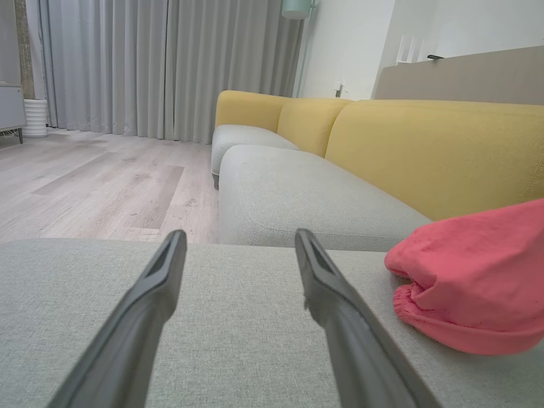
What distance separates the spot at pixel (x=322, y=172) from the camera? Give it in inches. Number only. 41.4
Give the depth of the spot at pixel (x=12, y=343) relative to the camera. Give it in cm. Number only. 19.3
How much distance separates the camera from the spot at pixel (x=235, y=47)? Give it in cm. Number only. 323.3
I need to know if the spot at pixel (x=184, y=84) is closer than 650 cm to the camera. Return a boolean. True
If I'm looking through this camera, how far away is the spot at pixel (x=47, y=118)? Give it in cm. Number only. 297.1
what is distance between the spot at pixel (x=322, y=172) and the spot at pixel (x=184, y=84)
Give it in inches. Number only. 111.0
